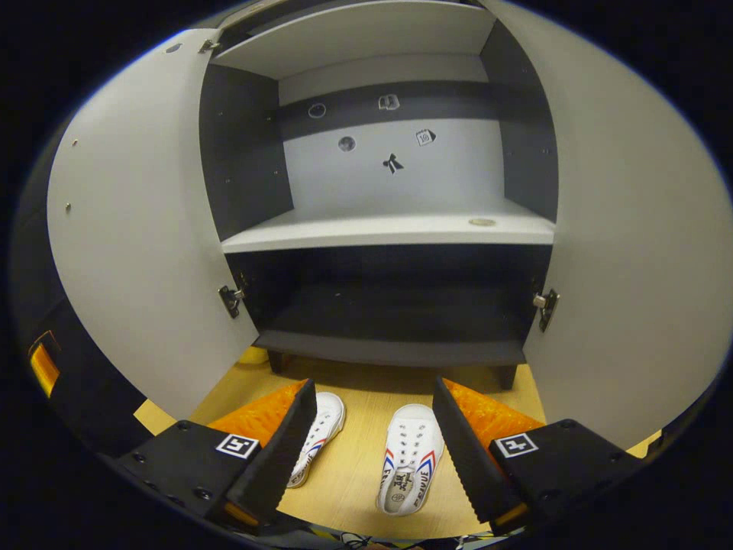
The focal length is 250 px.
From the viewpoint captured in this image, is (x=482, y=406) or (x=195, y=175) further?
(x=195, y=175)

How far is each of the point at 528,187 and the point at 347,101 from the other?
42.2cm

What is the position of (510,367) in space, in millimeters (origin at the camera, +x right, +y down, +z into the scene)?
(228, 165, 312)

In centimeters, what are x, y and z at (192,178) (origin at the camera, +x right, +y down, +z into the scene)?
(-25.4, -16.0, 25.7)

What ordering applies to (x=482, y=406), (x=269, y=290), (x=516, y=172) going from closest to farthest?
(x=482, y=406)
(x=516, y=172)
(x=269, y=290)

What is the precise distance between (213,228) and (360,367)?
0.382 m

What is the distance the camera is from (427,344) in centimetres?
33.5

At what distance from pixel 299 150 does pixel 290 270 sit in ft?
1.061

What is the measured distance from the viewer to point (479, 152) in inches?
16.00

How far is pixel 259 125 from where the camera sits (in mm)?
390

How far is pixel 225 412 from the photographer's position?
1.097 feet

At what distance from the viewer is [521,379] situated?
343mm

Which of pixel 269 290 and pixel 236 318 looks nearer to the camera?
pixel 236 318

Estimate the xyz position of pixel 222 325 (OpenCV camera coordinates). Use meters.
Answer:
(-0.227, 0.089, 0.327)

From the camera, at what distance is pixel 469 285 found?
1.562 feet

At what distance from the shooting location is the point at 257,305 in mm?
415

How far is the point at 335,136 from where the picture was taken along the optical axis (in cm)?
45.7

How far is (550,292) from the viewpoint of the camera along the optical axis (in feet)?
0.699

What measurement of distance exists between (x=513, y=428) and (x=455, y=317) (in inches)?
12.71

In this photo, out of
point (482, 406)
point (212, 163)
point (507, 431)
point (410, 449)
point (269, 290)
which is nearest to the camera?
point (507, 431)

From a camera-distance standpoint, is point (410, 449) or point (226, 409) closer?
point (410, 449)

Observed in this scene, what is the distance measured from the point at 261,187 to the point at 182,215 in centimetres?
21.7

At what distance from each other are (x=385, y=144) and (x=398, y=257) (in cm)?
28.2
